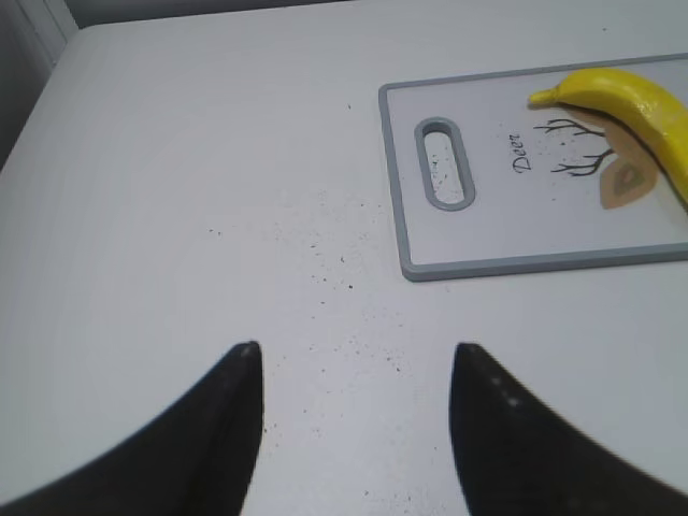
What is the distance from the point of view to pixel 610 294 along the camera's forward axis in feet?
1.21

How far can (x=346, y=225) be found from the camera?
42.8cm

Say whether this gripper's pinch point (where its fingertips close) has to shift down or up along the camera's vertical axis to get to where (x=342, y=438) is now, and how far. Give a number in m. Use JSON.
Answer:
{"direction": "down", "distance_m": 0.089}

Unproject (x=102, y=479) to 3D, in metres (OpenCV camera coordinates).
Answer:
(-0.031, 0.030, 0.068)

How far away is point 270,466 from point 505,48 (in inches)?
17.89

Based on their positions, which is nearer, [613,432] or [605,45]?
[613,432]

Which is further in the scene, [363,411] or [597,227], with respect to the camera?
[597,227]

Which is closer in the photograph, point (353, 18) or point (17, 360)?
point (17, 360)

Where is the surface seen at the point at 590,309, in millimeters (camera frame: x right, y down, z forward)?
(166, 46, 364)

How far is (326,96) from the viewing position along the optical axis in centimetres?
53.0

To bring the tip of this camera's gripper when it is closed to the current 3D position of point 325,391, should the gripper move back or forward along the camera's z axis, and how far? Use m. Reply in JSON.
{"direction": "forward", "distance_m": 0.226}

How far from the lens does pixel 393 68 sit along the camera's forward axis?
547 millimetres

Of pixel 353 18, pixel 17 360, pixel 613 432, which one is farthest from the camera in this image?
pixel 353 18

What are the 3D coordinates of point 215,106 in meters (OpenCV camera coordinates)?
(-0.134, -0.137, 0.537)

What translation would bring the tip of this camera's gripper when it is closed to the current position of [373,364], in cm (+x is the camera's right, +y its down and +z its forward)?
(1.5, 5.0, 23.4)

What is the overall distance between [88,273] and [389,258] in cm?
24.1

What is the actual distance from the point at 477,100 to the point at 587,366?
0.27 metres

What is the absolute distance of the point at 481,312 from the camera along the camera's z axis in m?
0.37

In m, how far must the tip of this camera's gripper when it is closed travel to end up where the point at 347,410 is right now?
0.23

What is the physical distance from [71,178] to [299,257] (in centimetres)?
24.3

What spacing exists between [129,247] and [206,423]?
0.39 m

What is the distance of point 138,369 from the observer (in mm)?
369

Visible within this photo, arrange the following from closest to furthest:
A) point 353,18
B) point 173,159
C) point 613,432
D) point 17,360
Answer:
point 613,432 → point 17,360 → point 173,159 → point 353,18

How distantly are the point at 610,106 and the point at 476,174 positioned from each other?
0.422ft

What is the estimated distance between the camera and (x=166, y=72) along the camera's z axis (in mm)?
583

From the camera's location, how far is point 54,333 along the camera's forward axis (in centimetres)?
39.4

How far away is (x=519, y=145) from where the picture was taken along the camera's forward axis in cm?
46.0
